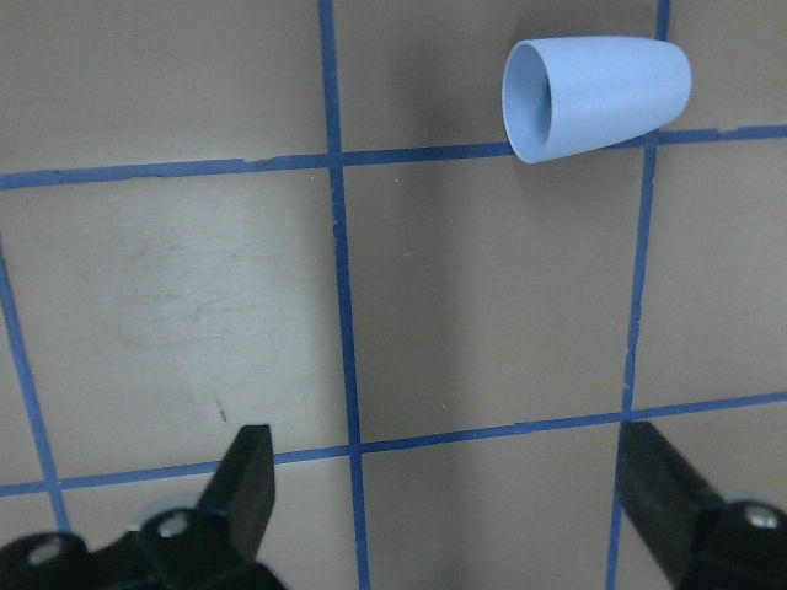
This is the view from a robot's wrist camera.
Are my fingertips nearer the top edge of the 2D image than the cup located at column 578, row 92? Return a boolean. False
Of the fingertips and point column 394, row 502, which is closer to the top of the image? The fingertips
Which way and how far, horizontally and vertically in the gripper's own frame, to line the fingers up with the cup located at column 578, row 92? 8.9 centimetres to the right; 11.8 centimetres up
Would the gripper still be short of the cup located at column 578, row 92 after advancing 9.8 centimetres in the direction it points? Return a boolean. True
